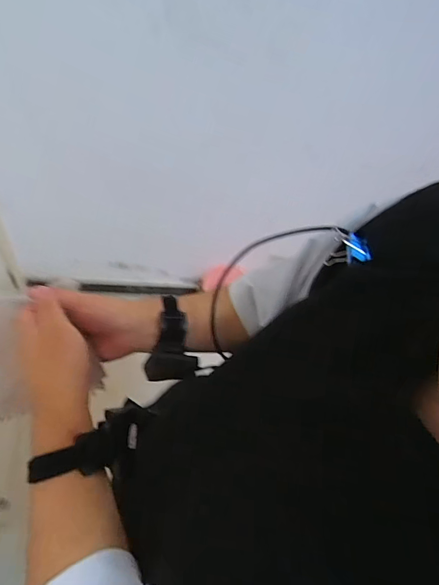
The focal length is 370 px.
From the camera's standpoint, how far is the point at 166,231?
1.458 metres

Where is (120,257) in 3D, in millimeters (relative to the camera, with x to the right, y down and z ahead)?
(-422, -150, 1566)

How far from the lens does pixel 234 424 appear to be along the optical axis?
1.774 ft

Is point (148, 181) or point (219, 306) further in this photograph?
point (148, 181)

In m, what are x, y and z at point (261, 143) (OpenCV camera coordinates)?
(0.134, -0.473, 1.167)

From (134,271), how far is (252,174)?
686mm

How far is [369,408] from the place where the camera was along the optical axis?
54.8 centimetres

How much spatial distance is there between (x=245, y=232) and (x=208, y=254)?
0.192 m

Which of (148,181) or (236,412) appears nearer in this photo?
(236,412)

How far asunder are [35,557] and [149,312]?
267 millimetres

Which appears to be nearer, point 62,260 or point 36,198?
point 36,198

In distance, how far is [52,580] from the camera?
27.9cm

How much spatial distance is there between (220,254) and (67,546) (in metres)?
1.385

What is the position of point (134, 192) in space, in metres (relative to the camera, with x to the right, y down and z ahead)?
(-0.289, -0.340, 1.251)

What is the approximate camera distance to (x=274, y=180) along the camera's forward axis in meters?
1.343

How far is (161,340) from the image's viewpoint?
0.471 m

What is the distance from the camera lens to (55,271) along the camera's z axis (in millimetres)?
1539

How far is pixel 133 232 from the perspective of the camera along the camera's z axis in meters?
1.434

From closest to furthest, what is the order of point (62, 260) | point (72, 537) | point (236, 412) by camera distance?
point (72, 537) → point (236, 412) → point (62, 260)

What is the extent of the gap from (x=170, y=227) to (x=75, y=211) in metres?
0.350

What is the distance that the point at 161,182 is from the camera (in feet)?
4.050

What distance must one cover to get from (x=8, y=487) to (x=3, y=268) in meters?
0.726

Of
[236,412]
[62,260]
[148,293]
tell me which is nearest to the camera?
[236,412]
